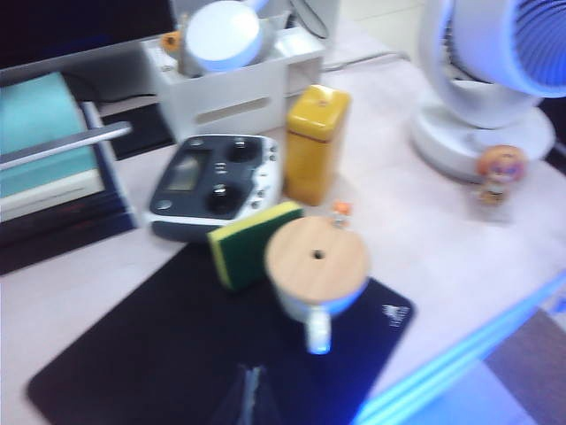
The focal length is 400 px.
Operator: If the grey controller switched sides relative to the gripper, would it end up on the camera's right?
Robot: yes
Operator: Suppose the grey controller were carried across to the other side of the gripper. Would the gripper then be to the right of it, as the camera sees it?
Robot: no
